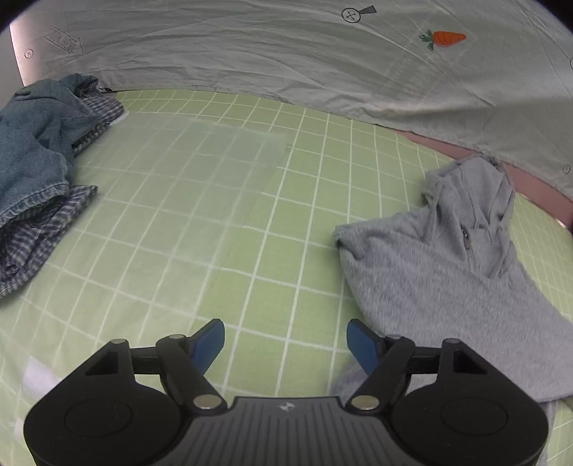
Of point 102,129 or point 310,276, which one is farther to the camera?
point 102,129

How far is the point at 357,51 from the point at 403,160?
0.190 m

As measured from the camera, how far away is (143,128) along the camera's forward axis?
1.050 ft

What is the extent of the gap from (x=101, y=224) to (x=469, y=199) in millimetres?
450

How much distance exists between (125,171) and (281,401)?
323mm

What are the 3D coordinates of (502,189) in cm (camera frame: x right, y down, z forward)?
(35.8, -12.0, 32.4)

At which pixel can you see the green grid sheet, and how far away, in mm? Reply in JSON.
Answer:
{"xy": [272, 201], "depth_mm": 274}

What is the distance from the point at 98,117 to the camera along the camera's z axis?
0.284 metres

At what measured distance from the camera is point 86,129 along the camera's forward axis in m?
0.272

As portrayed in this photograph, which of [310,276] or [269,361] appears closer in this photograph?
[269,361]

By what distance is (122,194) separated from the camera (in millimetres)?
254

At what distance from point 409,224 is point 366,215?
0.179 feet

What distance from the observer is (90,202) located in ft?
0.799

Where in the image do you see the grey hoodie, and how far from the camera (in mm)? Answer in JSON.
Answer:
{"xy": [448, 272], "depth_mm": 236}

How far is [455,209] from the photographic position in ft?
0.817

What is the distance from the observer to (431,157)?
37.6 cm

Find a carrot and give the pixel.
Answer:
(446, 38)

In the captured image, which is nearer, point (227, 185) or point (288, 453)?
point (288, 453)

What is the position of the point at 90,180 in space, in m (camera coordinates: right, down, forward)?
(-0.246, -0.102, 0.260)

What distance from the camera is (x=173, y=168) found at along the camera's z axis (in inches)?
11.10
